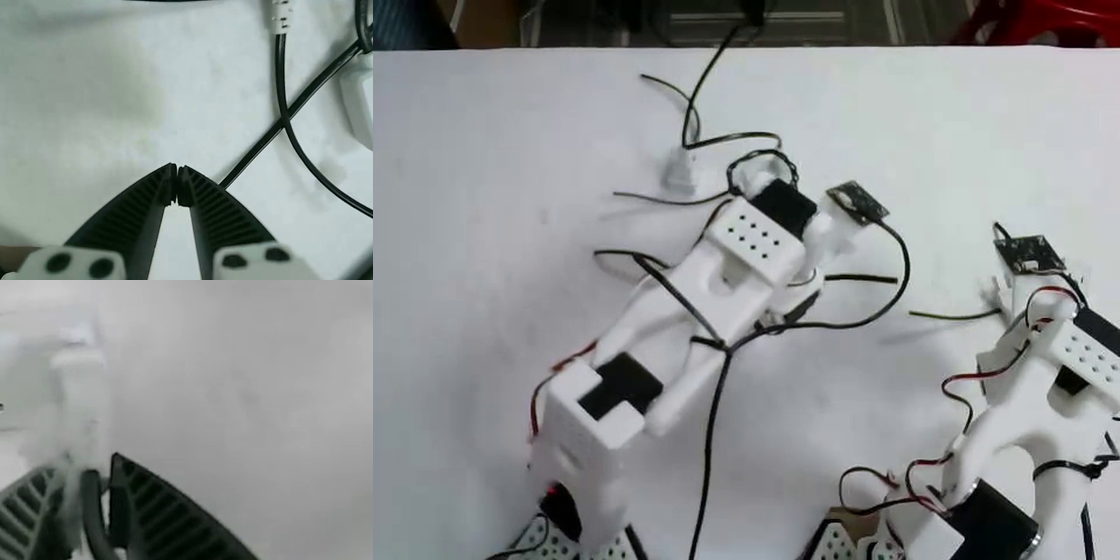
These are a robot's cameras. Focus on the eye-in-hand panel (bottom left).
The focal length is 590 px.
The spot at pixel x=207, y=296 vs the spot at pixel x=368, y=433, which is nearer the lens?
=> the spot at pixel x=207, y=296
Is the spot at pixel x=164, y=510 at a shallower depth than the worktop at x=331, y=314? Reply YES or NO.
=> YES
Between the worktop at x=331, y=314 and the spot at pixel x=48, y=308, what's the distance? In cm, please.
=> 7.7 centimetres
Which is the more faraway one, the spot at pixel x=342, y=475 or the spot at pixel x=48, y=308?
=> the spot at pixel x=342, y=475
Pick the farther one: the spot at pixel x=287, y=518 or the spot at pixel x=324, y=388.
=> the spot at pixel x=287, y=518
